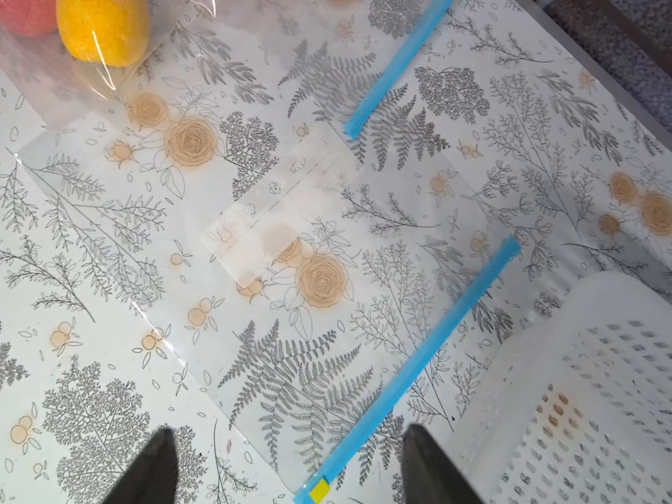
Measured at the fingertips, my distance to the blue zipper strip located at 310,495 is two hundred forty millimetres.
